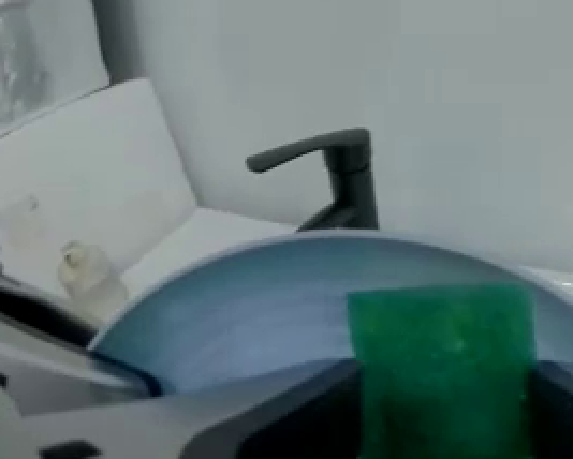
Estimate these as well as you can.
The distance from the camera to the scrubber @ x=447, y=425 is 8.0 cm.
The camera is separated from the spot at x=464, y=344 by 8.0 cm.
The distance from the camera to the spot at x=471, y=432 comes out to 7.6 cm.
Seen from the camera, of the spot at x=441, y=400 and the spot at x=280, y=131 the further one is the spot at x=280, y=131.
